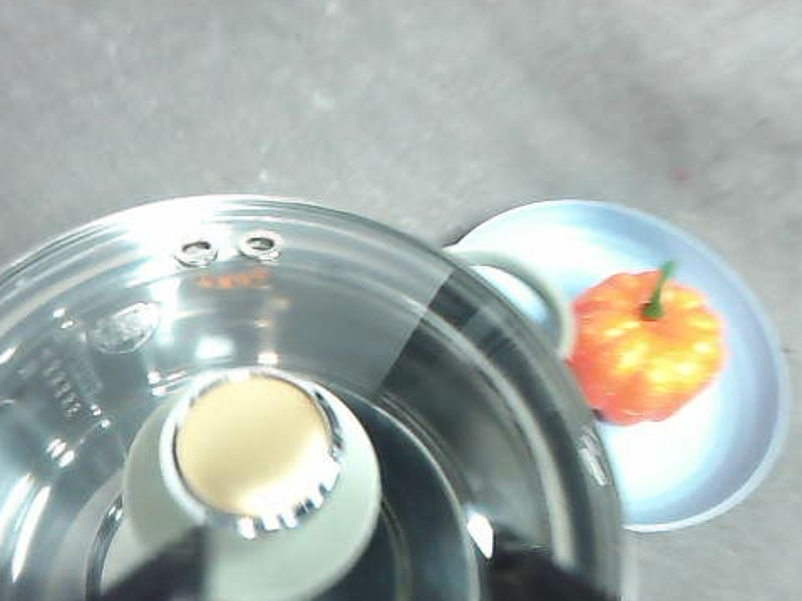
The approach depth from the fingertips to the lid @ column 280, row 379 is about 0.069 m.
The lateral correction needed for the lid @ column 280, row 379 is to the left.
